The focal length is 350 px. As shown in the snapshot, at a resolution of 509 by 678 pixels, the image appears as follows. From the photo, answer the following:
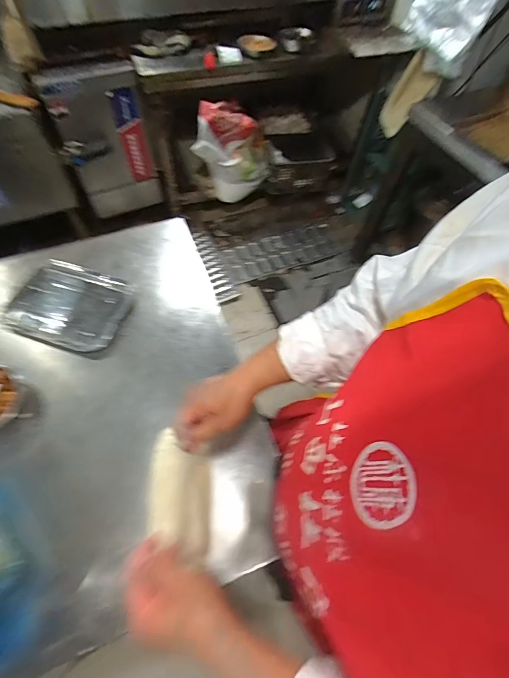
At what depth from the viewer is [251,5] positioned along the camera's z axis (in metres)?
1.35

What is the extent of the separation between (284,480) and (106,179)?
176.8 cm

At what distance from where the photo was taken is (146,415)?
26.18 inches

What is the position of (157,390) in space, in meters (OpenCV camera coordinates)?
(-0.184, 0.098, 0.685)

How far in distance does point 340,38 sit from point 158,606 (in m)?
1.99

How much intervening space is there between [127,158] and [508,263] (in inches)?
71.94

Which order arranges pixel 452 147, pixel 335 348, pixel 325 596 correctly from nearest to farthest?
pixel 325 596 → pixel 335 348 → pixel 452 147

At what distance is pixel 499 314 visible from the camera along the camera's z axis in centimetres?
21.4

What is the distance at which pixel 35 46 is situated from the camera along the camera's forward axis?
1.28m

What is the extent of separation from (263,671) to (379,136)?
195.3 centimetres

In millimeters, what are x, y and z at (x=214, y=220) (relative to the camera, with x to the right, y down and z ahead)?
(-231, -705, 2061)

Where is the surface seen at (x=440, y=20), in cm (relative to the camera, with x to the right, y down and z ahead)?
(61.1, -104.8, 110.1)

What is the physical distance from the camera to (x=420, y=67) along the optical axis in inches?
48.08

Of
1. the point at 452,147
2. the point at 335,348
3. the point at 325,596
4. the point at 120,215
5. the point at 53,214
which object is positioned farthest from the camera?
the point at 120,215

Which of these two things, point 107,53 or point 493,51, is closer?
point 493,51

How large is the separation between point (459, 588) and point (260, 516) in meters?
0.46

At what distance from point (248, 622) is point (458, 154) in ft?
5.48

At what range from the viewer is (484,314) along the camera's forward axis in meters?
0.22

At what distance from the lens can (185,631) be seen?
0.33m

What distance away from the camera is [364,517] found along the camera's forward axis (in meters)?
0.27

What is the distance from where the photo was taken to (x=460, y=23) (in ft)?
3.61

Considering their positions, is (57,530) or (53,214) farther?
(53,214)

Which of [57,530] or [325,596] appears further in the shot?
[57,530]
